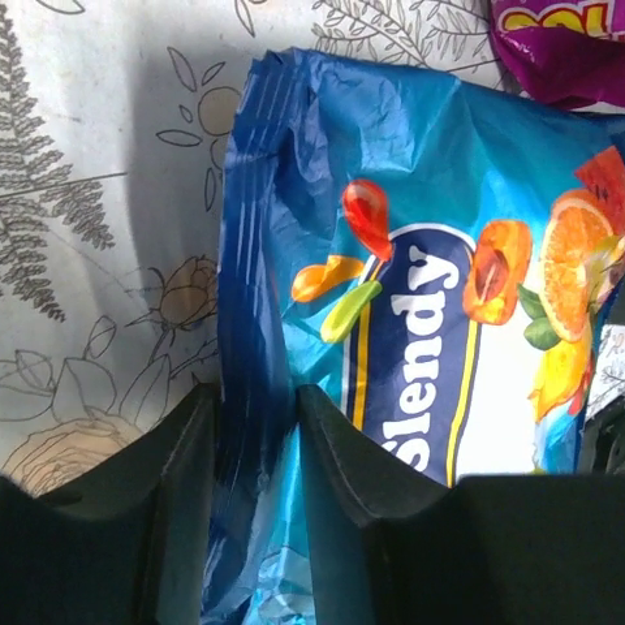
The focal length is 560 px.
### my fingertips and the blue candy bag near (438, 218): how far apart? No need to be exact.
6 centimeters

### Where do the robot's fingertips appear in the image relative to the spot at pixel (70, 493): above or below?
above

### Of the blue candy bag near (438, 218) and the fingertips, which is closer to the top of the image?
the blue candy bag near (438, 218)

